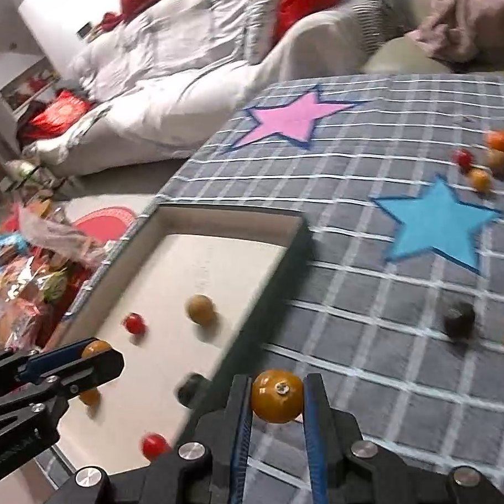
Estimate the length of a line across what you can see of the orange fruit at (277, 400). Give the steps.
Actual size ≈ 1.9 cm
Edge pixels: (277, 369), (277, 424)
Size in the image = 424 - 369 = 55 px
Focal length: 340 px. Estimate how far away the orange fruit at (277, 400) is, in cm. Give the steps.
Depth = focal length · actual size / size in the image = 340 · 1.9 / 55 = 11.7 cm
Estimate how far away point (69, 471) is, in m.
0.25
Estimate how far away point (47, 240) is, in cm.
63.5
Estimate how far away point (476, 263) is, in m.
0.24
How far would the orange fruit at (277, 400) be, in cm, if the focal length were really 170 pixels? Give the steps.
Depth = focal length · actual size / size in the image = 170 · 1.9 / 55 = 5.9 cm
